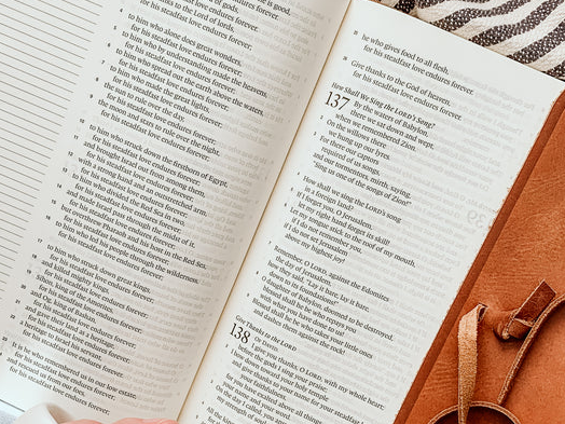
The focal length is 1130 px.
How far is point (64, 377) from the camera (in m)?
0.48
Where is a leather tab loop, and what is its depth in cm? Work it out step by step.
Position in the image: (524, 314)
Edge pixels: (498, 337), (551, 288)
Size in the image = √((551 − 498)² + (337 − 288)²) = 72 px
True size ≈ 2.8 cm
Distance from the camera = focal length × true size ÷ size in the image = 1130 × 2.8 ÷ 72 = 43.9 cm
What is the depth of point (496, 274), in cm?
45.7
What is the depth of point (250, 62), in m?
0.45
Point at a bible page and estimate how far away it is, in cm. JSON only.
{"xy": [363, 263], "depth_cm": 46.4}
